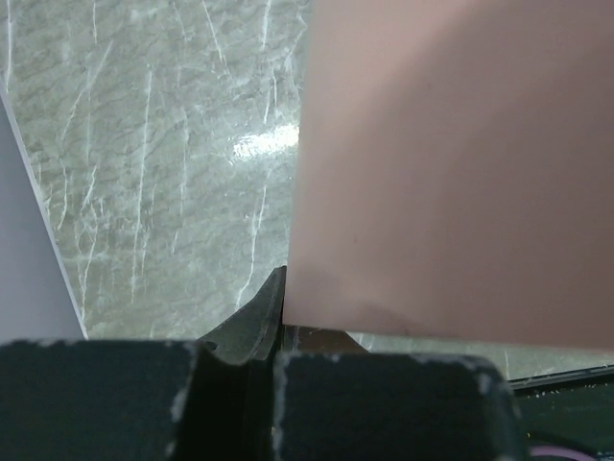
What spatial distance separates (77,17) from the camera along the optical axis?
30.0cm

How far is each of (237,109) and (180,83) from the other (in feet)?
0.167

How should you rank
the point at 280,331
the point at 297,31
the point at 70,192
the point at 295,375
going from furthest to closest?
1. the point at 70,192
2. the point at 297,31
3. the point at 280,331
4. the point at 295,375

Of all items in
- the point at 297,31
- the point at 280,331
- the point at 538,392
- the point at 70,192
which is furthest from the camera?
the point at 70,192

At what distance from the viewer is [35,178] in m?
0.328

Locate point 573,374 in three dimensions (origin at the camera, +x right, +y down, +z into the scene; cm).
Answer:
(21.6, 11.4, 30.0)

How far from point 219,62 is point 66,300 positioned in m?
0.253

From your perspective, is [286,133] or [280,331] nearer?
[280,331]

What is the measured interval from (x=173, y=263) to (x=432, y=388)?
1.048 feet

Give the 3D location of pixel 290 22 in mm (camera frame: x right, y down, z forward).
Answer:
(-12, -159, 282)

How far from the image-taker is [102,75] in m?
0.305

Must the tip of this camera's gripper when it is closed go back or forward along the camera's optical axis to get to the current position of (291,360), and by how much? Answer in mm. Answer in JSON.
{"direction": "back", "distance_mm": 115}

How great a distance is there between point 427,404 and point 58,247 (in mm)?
384

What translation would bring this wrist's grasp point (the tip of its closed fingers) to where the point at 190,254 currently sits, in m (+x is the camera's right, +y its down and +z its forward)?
(-0.093, 0.000, 0.172)

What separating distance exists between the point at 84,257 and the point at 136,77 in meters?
0.164

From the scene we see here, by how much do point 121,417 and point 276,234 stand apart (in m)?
0.280

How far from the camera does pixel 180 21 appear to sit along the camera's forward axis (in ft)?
0.956

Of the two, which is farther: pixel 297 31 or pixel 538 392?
pixel 538 392

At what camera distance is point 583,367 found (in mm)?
298

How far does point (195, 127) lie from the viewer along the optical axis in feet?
0.995

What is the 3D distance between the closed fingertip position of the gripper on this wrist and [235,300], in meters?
0.187

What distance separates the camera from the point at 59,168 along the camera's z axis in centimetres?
32.3

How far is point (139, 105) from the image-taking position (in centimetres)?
30.6

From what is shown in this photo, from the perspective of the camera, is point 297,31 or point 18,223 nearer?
point 297,31

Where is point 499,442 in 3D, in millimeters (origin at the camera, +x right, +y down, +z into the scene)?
(15, 16, 29)

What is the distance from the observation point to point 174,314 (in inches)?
13.11

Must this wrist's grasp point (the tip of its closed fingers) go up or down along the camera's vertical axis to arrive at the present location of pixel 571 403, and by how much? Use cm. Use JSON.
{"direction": "down", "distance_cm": 12.1}
